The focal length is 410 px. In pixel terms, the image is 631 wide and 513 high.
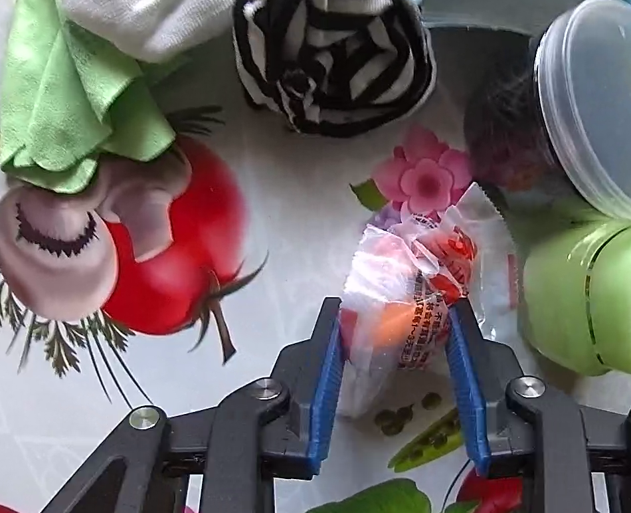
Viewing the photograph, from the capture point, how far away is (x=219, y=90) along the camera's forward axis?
12.7 centimetres

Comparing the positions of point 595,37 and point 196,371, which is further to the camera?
point 196,371

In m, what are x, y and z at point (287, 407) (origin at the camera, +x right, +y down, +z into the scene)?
(-0.007, 0.032, 0.083)

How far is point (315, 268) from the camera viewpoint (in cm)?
13.4

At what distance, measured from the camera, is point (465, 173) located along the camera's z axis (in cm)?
14.0

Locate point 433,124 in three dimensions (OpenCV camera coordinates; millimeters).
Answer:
(42, -47, 137)

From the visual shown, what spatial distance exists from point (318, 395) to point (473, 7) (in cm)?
12.3

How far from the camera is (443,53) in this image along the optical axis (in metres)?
0.14

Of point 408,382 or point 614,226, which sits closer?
point 614,226

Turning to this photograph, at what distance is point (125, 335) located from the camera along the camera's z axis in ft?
0.42

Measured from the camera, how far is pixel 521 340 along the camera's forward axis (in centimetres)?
14.5

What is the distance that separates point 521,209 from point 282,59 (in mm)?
98

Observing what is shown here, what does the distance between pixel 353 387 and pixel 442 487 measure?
0.07m

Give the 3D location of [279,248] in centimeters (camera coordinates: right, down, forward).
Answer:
(-1.2, -0.3, 13.3)

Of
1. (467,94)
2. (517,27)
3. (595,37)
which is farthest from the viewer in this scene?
(467,94)

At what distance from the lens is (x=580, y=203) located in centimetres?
10.2

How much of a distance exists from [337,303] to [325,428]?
0.139 feet

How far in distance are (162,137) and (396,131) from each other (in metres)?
0.08

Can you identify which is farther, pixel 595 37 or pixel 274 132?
pixel 274 132

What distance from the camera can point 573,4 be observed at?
0.11m

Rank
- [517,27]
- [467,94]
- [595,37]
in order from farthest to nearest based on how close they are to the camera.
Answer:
[467,94] > [517,27] > [595,37]

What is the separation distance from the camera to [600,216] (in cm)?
10.5

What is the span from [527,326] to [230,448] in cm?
11.8
